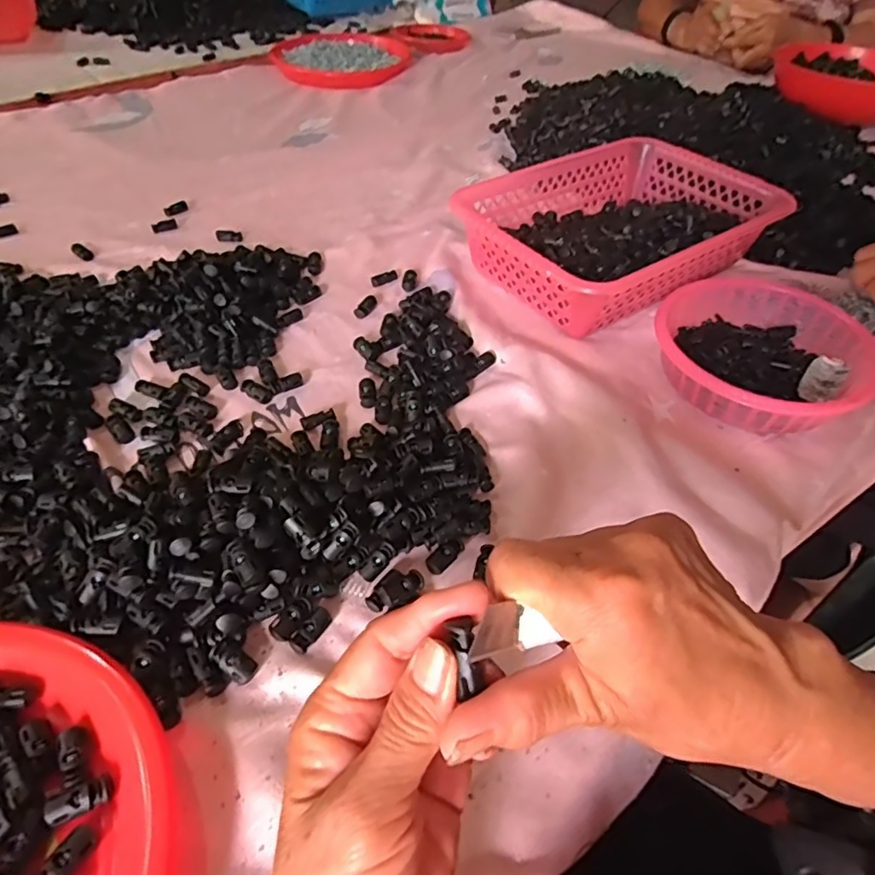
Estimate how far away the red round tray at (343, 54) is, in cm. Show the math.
Edge pixels: (270, 60), (412, 60)
Physical size ≈ 25.7 cm
Apparent size = 412 − 270 = 142 px
Focal length ≈ 580 px
Distance = focal length × physical size / apparent size = 580 × 25.7 / 142 = 105.0 cm
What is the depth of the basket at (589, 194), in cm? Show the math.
Edge pixels: (486, 277), (743, 172)
Physical size ≈ 29.1 cm
Apparent size = √((743 − 486)² + (277 − 172)²) = 278 px
Distance = focal length × physical size / apparent size = 580 × 29.1 / 278 = 60.7 cm
